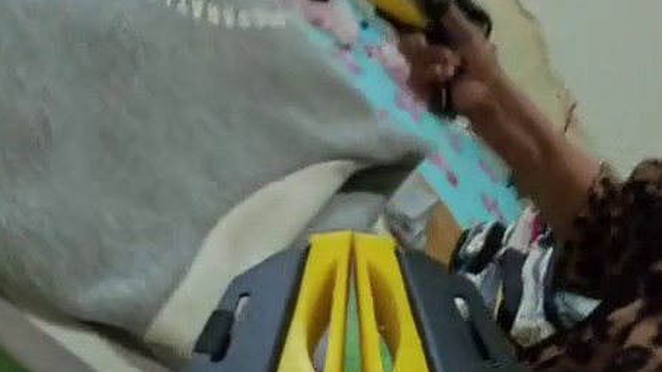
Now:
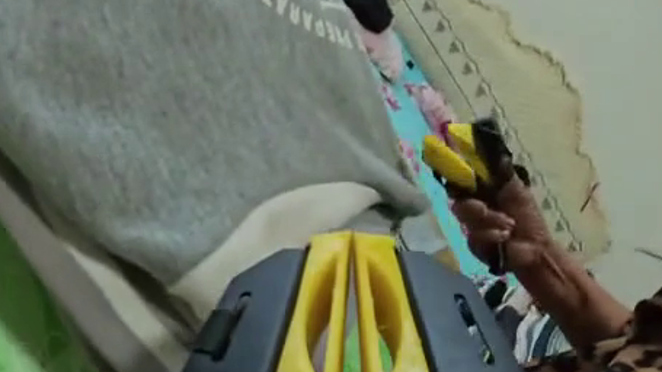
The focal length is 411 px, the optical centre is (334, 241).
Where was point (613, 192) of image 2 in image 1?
[592, 110]
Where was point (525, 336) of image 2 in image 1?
[531, 278]
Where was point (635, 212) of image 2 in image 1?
[618, 126]
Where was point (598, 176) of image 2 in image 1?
[574, 96]
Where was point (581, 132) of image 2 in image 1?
[549, 57]
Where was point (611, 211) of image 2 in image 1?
[594, 129]
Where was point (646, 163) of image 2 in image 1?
[620, 75]
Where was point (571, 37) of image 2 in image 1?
out of view
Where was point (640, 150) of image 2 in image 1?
[612, 63]
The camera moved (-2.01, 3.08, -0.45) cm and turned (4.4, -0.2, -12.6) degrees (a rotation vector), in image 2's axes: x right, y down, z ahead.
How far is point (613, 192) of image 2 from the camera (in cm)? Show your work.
In image 1: (592, 110)
Lens distortion: too large to triangulate
Depth by eye ~ 248.0 cm
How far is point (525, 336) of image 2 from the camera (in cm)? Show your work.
In image 1: (531, 278)
Lens distortion: too large to triangulate
Depth by eye ~ 100.9 cm
